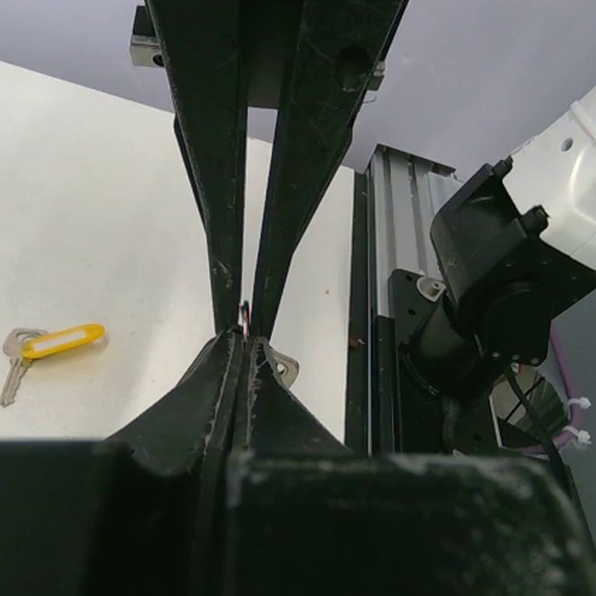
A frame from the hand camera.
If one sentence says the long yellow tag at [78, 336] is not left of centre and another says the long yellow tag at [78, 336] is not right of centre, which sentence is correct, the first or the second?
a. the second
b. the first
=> a. the second
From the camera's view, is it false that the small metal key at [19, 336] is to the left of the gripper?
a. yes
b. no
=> b. no
